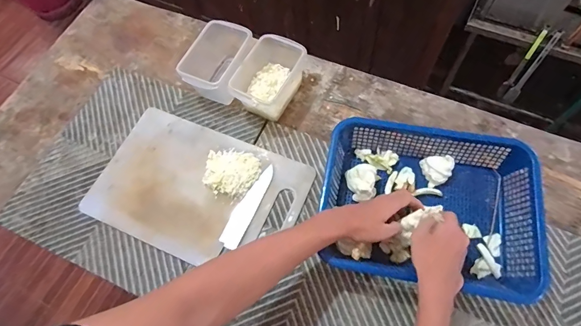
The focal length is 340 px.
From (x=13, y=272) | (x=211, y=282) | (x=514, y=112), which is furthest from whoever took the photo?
(x=13, y=272)

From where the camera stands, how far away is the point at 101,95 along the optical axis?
78.4 cm

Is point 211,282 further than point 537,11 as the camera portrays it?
No

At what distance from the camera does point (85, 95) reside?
2.645 ft

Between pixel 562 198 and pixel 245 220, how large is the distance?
59.2cm

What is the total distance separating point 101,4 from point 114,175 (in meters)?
0.516

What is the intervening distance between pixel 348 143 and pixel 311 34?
1.077 meters

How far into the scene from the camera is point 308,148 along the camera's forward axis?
684 millimetres

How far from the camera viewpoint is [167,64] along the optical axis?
31.60 inches

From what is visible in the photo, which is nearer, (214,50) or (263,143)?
(263,143)

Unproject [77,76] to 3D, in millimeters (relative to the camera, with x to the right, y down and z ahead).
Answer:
(-505, -207, 825)

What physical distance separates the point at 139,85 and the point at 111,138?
0.139m

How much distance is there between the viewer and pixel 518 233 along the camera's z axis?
0.539 m

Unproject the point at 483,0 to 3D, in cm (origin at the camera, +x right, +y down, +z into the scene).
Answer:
(62.3, -52.5, 103.0)

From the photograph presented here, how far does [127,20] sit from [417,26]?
1063 mm

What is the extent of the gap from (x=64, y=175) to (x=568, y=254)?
958 mm

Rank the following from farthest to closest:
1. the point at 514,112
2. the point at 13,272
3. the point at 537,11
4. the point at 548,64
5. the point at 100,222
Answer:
the point at 13,272 → the point at 514,112 → the point at 548,64 → the point at 537,11 → the point at 100,222

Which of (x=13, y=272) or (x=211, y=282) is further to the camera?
(x=13, y=272)

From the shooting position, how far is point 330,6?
1415 mm

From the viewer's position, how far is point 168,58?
80.9 cm

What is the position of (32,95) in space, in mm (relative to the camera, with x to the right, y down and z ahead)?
(-587, -154, 799)

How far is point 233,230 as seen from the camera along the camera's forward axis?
63.1cm

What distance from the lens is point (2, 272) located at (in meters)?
1.586
